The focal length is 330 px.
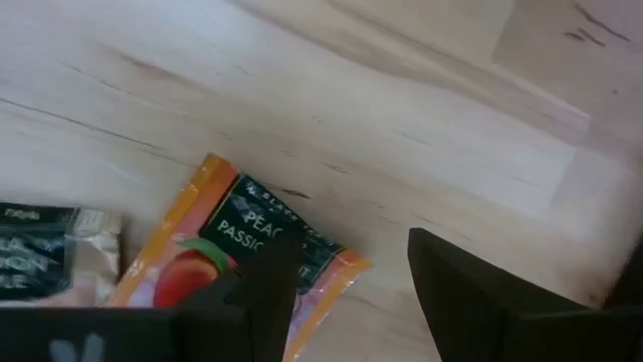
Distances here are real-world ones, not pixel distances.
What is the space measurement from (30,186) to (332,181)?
0.088 m

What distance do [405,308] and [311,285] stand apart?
0.137 ft

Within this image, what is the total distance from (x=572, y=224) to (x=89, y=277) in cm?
17.9

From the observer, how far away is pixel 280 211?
0.106m

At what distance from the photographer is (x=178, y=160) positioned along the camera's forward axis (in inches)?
3.88

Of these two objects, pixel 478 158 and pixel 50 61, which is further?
pixel 478 158

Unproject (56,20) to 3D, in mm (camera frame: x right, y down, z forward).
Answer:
(-70, -43, 85)

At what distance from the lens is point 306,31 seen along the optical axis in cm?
9.7

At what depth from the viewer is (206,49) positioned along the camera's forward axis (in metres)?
0.093

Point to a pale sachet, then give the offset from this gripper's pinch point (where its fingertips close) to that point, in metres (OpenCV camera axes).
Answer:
[45,263], offset (-0.092, 0.005, -0.015)

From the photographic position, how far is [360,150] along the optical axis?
0.109 m

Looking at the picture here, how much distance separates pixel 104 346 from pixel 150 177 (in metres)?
0.070

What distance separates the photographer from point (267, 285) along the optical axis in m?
0.069

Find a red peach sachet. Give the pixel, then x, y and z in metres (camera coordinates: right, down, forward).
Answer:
(226, 241), at (-0.030, 0.018, 0.102)

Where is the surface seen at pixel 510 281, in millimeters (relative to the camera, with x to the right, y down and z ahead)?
(40, 21, 69)

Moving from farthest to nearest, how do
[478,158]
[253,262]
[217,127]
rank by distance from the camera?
[478,158], [217,127], [253,262]

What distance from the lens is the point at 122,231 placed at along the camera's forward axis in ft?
0.327

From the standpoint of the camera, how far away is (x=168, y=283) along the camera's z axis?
100 mm

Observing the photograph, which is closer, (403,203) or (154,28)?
(154,28)
